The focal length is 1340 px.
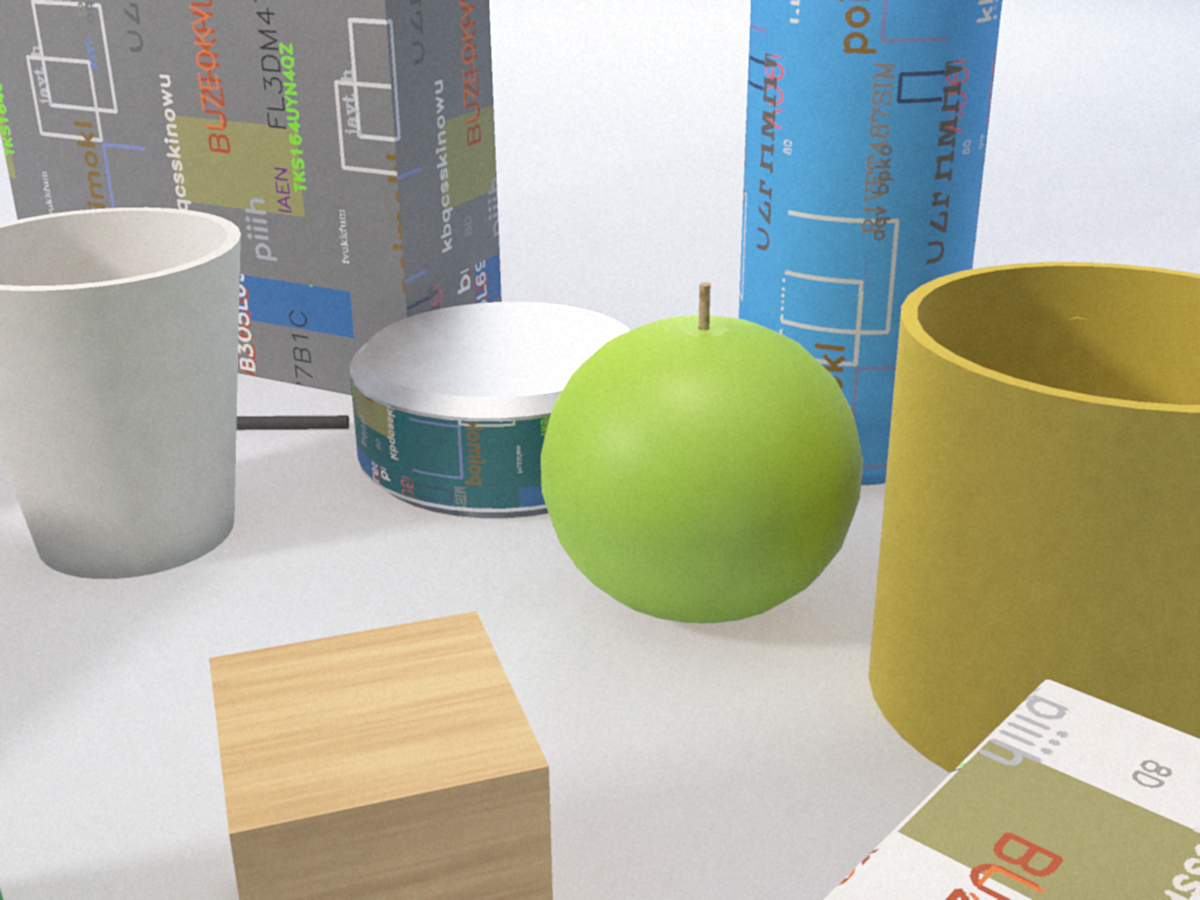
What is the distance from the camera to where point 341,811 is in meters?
0.183

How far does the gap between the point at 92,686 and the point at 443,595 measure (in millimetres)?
81

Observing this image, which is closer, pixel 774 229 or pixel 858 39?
pixel 858 39

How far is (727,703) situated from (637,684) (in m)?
0.020

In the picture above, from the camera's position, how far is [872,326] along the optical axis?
13.67 inches

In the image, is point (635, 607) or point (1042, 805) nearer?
point (1042, 805)

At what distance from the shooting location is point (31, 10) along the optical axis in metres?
0.434

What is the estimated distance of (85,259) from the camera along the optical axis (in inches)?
13.76

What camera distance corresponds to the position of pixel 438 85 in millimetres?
406

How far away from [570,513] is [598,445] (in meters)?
0.018

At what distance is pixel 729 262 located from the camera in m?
0.569

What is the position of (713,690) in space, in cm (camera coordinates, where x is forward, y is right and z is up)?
(28.4, 2.4, -5.1)

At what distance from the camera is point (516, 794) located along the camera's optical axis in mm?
191

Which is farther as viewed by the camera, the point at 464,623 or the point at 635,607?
the point at 635,607

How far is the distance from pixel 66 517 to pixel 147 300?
2.40 inches

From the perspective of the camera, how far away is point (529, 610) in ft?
1.031

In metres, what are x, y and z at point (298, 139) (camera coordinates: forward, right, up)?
(0.406, -0.091, 0.094)
